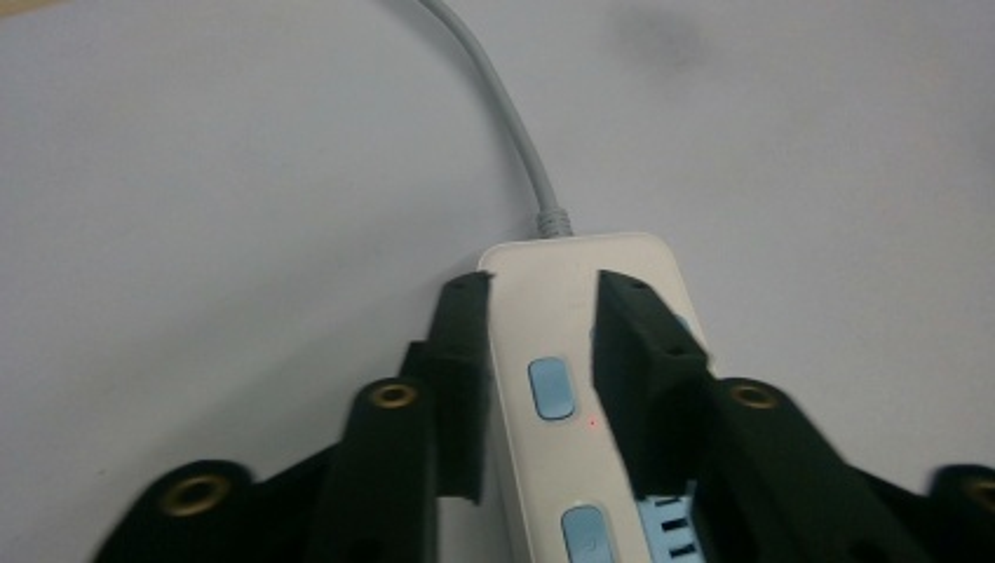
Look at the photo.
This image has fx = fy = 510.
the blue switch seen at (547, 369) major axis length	1.8cm
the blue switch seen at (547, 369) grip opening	1.1cm
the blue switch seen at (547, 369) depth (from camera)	15.1cm
